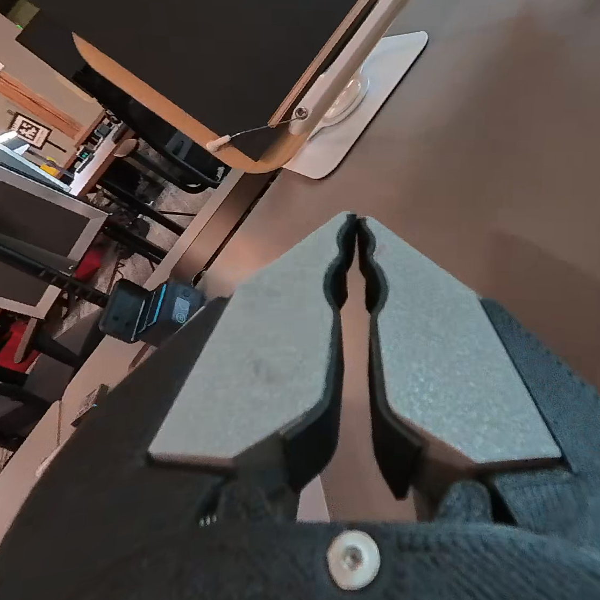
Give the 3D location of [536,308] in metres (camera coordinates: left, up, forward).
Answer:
(-0.143, -0.005, 0.243)

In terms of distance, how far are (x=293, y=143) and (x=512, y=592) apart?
41.3 centimetres

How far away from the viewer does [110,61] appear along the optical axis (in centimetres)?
40.5

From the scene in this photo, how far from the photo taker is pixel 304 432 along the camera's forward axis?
72mm

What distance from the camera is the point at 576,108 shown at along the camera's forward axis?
0.280m

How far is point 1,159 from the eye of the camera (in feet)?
6.073

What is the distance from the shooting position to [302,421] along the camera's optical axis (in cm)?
7.2

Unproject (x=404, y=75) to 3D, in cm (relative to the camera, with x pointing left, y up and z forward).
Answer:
(-12.6, 26.7, 47.5)

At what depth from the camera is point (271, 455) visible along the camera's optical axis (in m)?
0.070

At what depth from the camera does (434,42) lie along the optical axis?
465mm

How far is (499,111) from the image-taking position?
1.102 ft

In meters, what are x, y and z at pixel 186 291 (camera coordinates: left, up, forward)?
(0.131, 0.014, 0.557)

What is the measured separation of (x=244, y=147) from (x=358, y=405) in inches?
10.01

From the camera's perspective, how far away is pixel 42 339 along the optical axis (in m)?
1.569
